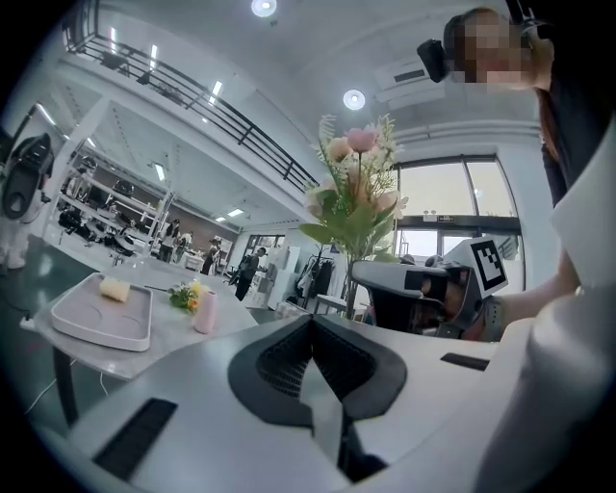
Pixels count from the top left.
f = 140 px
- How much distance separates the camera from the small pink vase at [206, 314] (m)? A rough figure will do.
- 0.3 meters
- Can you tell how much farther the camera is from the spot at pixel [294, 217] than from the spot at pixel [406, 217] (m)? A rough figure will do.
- 1.0 meters
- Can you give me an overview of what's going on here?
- A person wearing dark headgear is close by on the right, with a gripper device that has a black and white marker at their hand, next to an upright bunch of flowers. A table on the left holds a tray and a few small items. Behind them is a large bright hall with a railed upper level, big windows and several people in the background.
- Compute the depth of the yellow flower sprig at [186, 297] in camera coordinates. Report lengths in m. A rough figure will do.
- 0.4 meters
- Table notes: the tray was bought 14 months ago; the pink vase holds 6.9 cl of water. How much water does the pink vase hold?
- 6.9 cl
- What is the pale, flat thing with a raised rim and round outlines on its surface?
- A tray
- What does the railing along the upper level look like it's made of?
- Dark metal
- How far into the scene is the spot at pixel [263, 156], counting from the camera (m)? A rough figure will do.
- 2.7 meters
